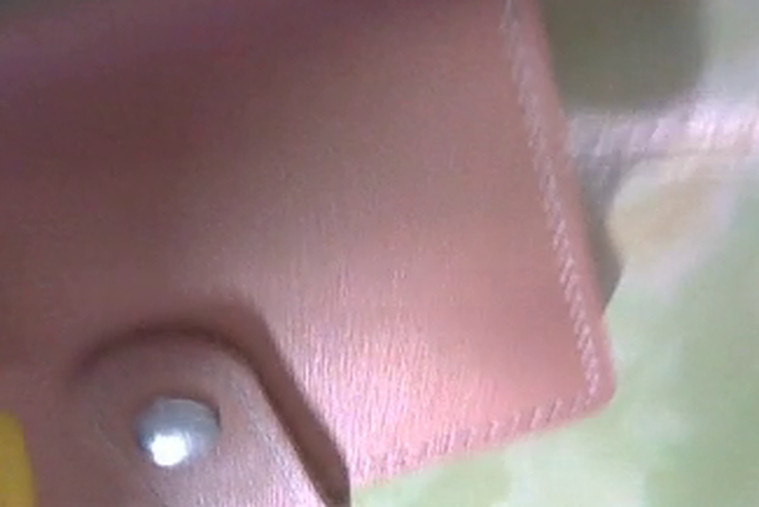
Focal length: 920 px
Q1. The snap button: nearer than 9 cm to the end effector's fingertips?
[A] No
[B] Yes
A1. [B] Yes

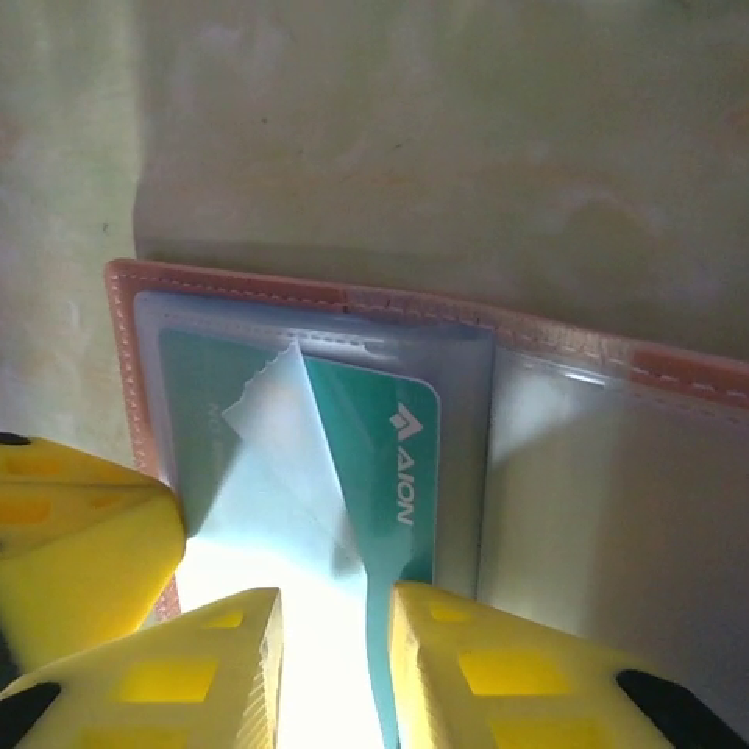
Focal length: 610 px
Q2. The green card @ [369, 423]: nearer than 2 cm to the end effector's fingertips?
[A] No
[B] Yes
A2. [A] No

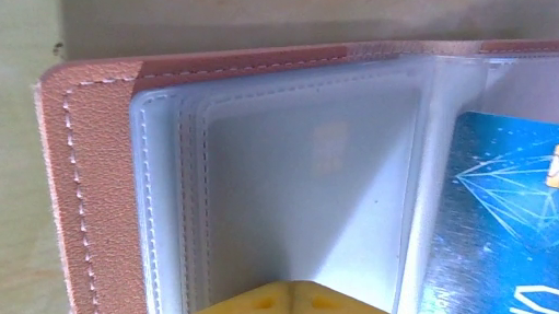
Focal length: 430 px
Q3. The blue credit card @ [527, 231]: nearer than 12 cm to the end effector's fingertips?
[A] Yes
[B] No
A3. [A] Yes

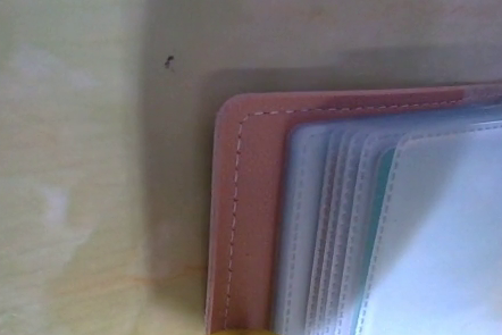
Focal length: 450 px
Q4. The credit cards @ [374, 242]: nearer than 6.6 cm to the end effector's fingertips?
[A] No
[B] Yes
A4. [B] Yes

